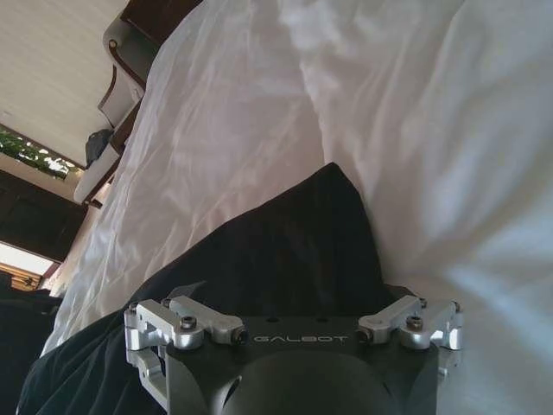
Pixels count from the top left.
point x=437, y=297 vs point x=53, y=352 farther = Point x=53, y=352.
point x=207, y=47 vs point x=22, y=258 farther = Point x=22, y=258.
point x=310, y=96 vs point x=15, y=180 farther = Point x=15, y=180.
